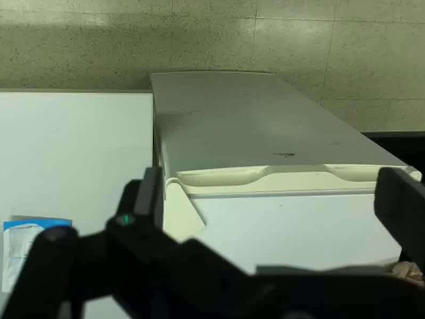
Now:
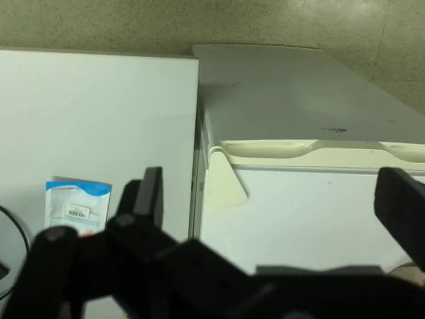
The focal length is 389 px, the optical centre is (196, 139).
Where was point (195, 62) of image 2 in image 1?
[149, 96]
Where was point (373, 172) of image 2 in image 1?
[321, 193]
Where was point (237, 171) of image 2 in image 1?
[194, 200]
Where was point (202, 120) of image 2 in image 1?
[159, 150]
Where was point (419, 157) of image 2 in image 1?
[360, 176]
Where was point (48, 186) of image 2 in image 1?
[5, 226]
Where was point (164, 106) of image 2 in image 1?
[121, 140]
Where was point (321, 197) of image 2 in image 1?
[275, 220]
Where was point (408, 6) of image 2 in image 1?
[349, 30]
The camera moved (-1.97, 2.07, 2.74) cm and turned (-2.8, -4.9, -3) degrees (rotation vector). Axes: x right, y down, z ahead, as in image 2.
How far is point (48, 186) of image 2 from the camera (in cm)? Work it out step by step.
In image 1: (5, 226)
Lens distortion: small
Corrected for the turn = (5, 226) rotated by (2.8, 4.9, 3) degrees = (43, 195)
Parallax in y = 195 - 186 = 9 px, too small to triangulate
Estimated depth ≈ 83.6 cm
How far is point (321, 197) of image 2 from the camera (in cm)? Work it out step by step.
In image 1: (275, 220)
Lens distortion: small
Corrected for the turn = (275, 220) rotated by (2.8, 4.9, 3) degrees = (305, 207)
Parallax in x = 305 - 321 = -16 px
Pixels from centre = 305 - 196 = 109 px
Depth = (focal length · move right - pixels from centre · move ahead) / parallax = (389 · (-1.97) - 109 · 2.74) / (-16) = (-766.33 - 298.66) / (-16) = -1064.99 / (-16) = 66.6 cm
